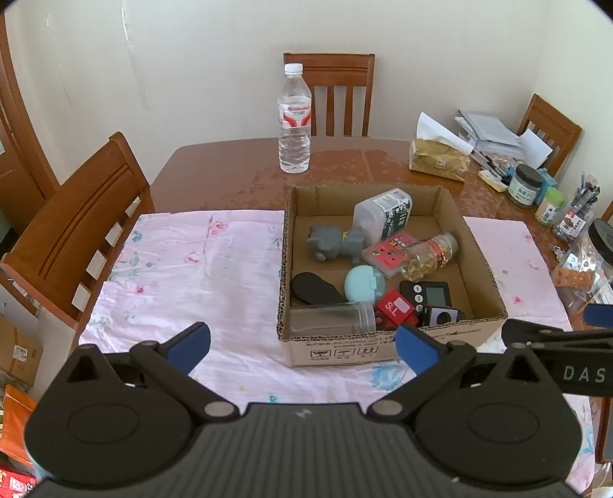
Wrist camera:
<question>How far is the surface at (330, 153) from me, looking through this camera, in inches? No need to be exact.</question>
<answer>24 inches from the camera.</answer>
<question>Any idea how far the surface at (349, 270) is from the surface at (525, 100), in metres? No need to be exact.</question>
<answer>My estimate is 1.57 metres.</answer>
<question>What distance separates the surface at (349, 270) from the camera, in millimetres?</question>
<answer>Depth: 369 millimetres.</answer>
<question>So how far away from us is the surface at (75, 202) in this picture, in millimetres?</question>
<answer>Around 408 millimetres.</answer>
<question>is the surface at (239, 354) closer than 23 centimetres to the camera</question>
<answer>Nope</answer>
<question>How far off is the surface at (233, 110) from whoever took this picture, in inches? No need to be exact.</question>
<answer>Approximately 47 inches.</answer>
